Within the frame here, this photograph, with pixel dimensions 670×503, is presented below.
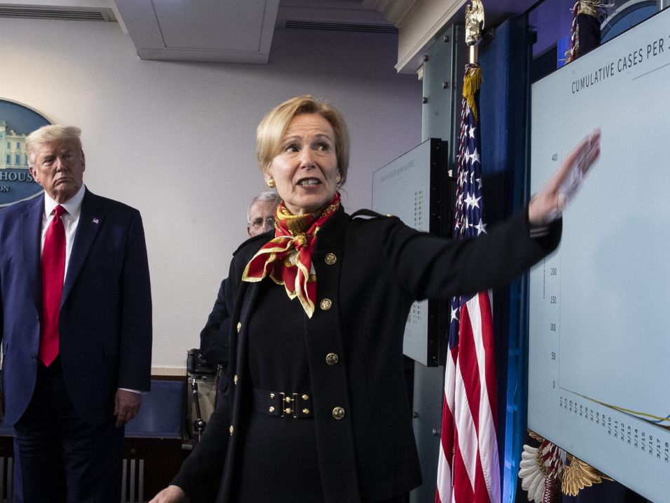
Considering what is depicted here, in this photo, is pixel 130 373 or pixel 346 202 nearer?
pixel 130 373

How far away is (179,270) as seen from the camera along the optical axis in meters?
4.76

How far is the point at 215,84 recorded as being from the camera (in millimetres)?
4779

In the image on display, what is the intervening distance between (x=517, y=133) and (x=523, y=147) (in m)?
0.06

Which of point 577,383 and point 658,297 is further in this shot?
point 577,383

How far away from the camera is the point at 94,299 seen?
2.35m

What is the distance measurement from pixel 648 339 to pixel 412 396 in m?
2.59

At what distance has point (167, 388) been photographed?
14.5 ft

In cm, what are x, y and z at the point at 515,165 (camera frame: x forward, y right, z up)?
(249, 65, 31)

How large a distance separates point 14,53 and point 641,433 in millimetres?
4584

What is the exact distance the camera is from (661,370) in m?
1.33

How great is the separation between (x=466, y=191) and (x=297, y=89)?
2.66 m

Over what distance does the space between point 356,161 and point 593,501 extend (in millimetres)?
3420

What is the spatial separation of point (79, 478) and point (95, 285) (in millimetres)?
634

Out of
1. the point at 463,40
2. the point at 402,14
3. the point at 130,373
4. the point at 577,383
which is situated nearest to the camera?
the point at 577,383

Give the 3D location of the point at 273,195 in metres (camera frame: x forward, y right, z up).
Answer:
(2.82, -0.25, 0.23)

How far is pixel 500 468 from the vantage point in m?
2.39

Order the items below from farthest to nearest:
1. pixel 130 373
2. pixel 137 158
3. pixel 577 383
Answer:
pixel 137 158, pixel 130 373, pixel 577 383

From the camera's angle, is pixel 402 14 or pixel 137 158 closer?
pixel 402 14

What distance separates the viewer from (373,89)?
4.84 m

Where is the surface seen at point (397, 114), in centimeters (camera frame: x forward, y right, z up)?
(485, 43, 95)

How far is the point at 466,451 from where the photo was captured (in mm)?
2319

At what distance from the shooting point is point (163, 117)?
15.6ft
